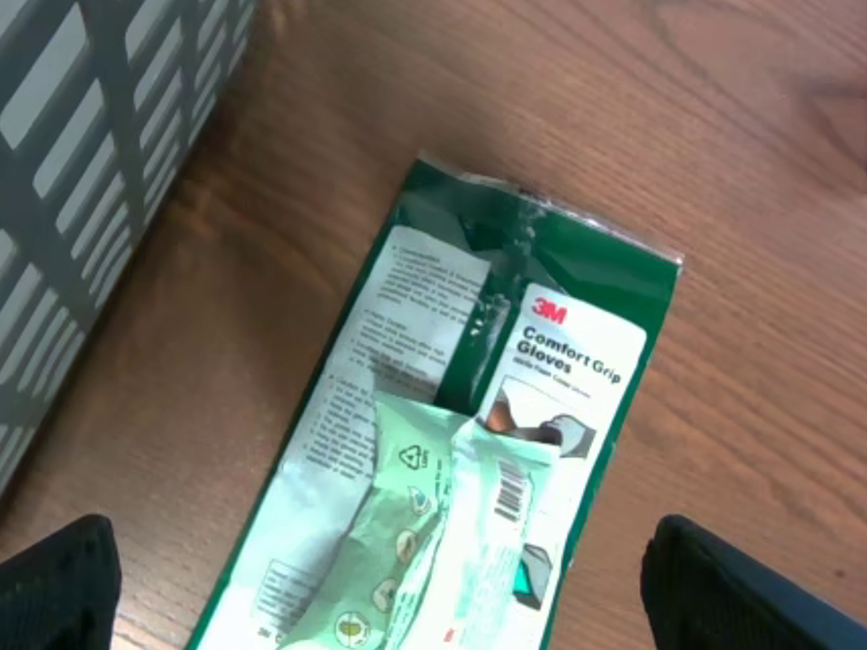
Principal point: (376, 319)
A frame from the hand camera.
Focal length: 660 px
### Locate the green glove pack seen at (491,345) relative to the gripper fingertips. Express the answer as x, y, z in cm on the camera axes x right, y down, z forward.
5.1, -2.2, 19.9

